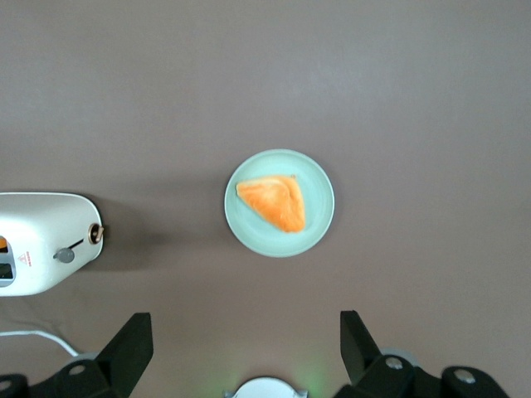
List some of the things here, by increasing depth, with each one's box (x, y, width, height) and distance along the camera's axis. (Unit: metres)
1. white dome device: [0, 192, 103, 104]; 0.467 m
2. triangular bread slice: [236, 175, 69, 57]; 0.556 m
3. light green plate: [225, 149, 109, 108]; 0.605 m

